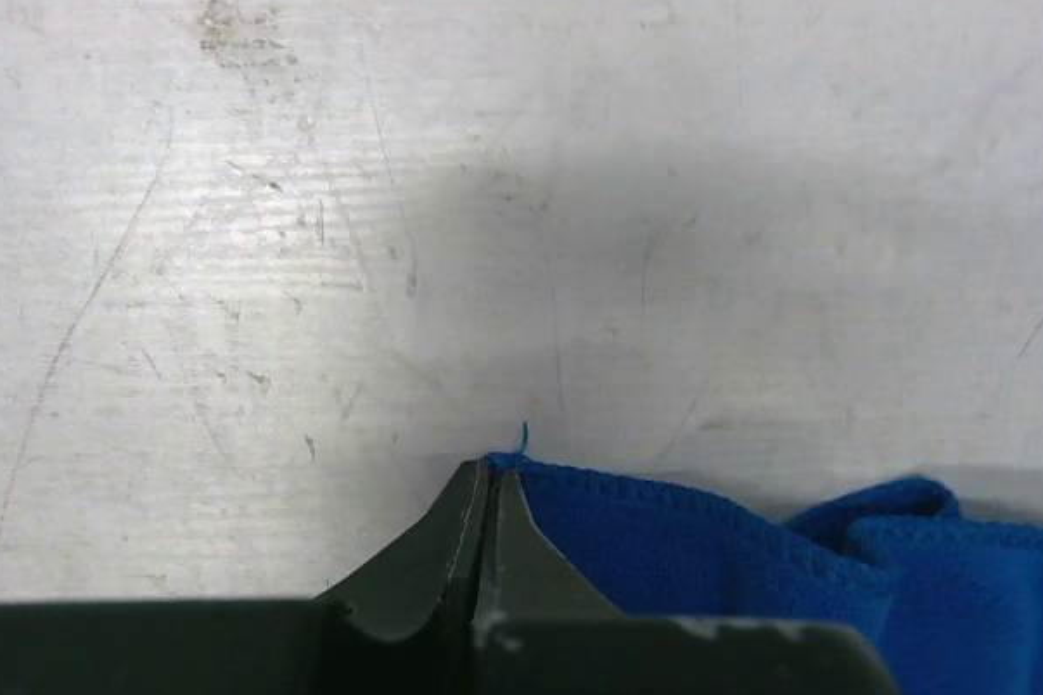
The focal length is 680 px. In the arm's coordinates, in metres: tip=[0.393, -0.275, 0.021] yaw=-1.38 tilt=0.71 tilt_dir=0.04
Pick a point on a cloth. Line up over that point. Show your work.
Cloth: at (959, 597)
Going straight down, the gripper lands at: (487, 476)
Gap right in the image ≈ 0.107 m
Gap up in the image ≈ -0.026 m
Image right, in the arm's axes = (cos(yaw), sin(yaw)) = (cos(-1.38), sin(-1.38)) = (0.190, -0.982)
Image up, in the arm's axes = (-sin(yaw), cos(yaw)) = (0.982, 0.190)
Move = gap right · image right + gap up · image up = 0.107 · (0.190, -0.982) + (-0.026) · (0.982, 0.190) = (-0.005, -0.110) m
Target = tip + move = (0.393, -0.275) + (-0.005, -0.110) = (0.388, -0.385) m
Distance to move = √((-0.005)² + (-0.110)²) = 0.110 m
Already lined up (within 0.02 m)? 0.110 ≥ 0.02, so no
